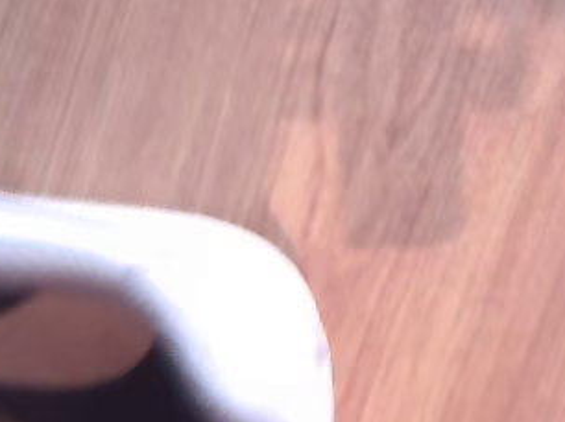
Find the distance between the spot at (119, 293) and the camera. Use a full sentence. In this image, the depth of the spot at (119, 293) is roughly 15.3 cm.
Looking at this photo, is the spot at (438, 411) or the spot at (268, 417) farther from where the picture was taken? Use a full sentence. Looking at the spot at (438, 411) and the spot at (268, 417), the one further back is the spot at (438, 411).
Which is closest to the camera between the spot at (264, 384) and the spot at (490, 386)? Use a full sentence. Depth-wise, of the spot at (264, 384) and the spot at (490, 386), the nearer is the spot at (264, 384).
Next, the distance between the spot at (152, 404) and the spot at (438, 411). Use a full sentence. From the spot at (152, 404) to the spot at (438, 411) it is 7.8 cm.
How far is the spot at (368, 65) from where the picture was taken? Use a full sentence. The picture puts the spot at (368, 65) at a depth of 22.5 cm.
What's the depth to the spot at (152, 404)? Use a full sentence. The distance from the camera to the spot at (152, 404) comes out to 20.5 cm.
